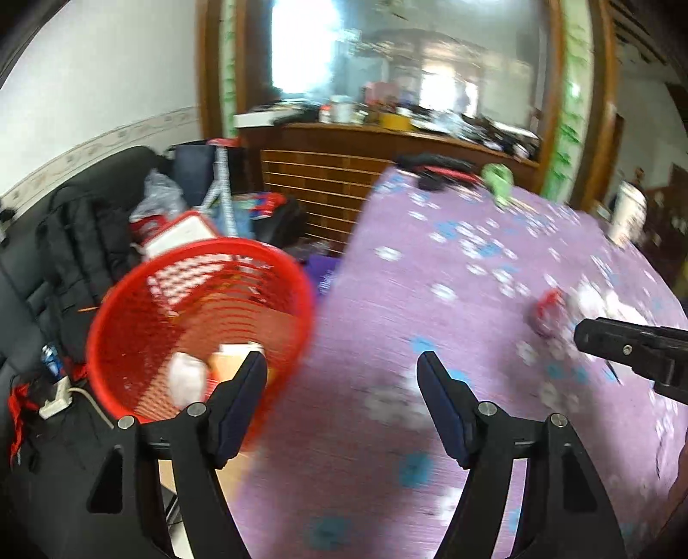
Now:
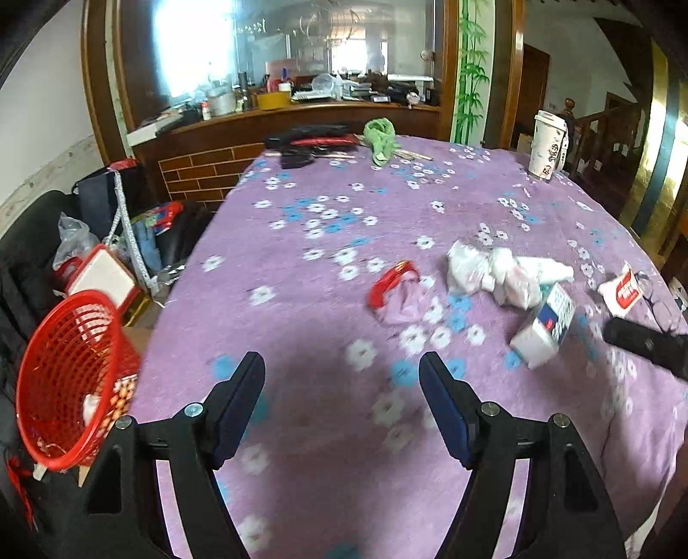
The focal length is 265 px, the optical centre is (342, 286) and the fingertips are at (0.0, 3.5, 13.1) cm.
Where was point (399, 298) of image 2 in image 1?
[553, 316]
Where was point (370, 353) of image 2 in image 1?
[533, 353]
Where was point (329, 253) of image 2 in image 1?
[488, 272]
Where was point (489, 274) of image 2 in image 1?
[602, 308]
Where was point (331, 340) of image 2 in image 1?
[507, 338]
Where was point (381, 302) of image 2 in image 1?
[541, 317]
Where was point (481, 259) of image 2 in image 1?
[598, 297]
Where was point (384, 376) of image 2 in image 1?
[543, 370]
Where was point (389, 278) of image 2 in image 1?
[547, 299]
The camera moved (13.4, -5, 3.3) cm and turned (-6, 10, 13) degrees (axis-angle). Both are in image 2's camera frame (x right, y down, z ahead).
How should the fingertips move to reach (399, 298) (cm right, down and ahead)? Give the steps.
Match in image 1: (553, 316)
Lens distortion: too large to triangulate
Estimated depth ≈ 21.4 cm
Right of the camera = (x - centre x) × depth / focal length = (399 - 342) × 21.4 / 265 = 4.6 cm
Down from the camera = (y - centre y) × depth / focal length = (298 - 286) × 21.4 / 265 = 1.0 cm
From the fingertips = (right, down, depth) - fingertips = (4.6, 1.0, 21.4) - (0.0, 3.5, 13.1) = (4.6, -2.5, 8.3) cm
Is that point where the fingertips would close? no
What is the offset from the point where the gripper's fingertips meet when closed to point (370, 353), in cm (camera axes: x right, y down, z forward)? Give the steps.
Match in image 1: (533, 353)
Lens distortion: too large to triangulate
Estimated depth ≈ 20.3 cm
Right of the camera ≈ 2.2 cm
Down from the camera ≈ 5.3 cm
From the fingertips = (right, down, depth) - fingertips = (2.2, 5.3, 20.3) - (0.0, 3.5, 13.1) = (2.2, 1.8, 7.2) cm
Is that point where the fingertips would close? no
